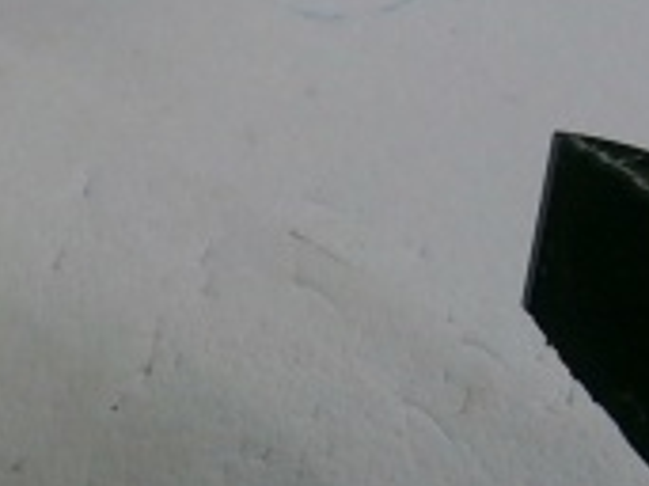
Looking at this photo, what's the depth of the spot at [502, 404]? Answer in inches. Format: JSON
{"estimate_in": 6.2}
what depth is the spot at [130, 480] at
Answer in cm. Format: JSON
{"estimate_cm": 13.0}
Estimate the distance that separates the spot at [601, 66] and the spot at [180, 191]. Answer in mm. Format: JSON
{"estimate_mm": 119}
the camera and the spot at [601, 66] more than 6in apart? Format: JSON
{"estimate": true}
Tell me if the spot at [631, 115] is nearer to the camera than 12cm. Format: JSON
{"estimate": false}
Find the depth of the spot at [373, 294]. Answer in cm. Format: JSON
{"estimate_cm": 16.4}
